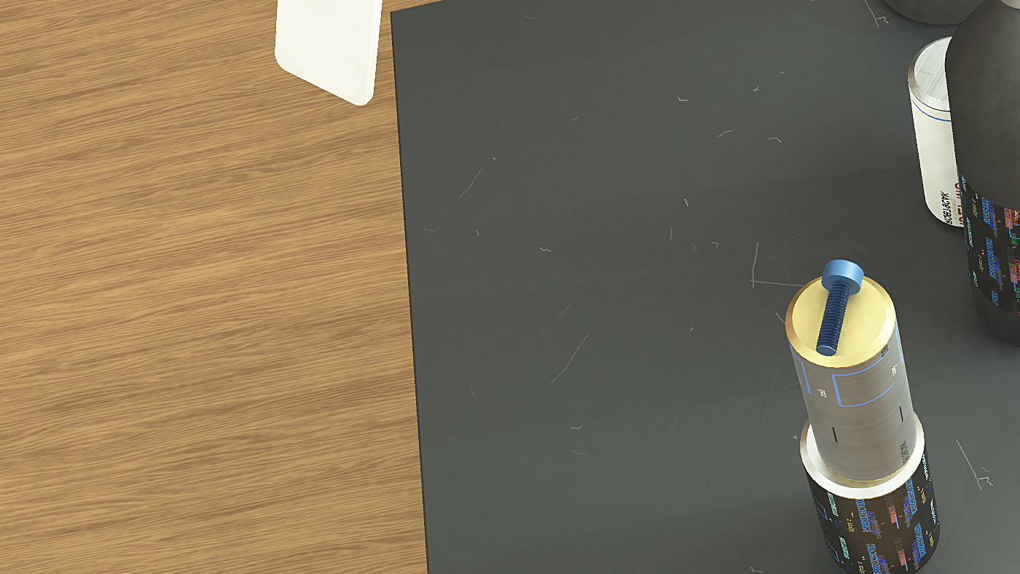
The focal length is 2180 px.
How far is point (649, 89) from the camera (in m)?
1.47
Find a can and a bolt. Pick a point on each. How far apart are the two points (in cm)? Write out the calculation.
Can: at (854, 382), depth: about 105.6 cm
Bolt: at (839, 289), depth: about 104.4 cm
Gap in the image plane: about 4.6 cm
Depth gap = 105.6 - 104.4 = 1.2 cm
Distance = sqrt(gap in the image plane^2 + depth gap^2) = sqrt(4.6^2 + 1.2^2) = 4.8 cm
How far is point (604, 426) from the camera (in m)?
1.35
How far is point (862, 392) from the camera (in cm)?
106.5
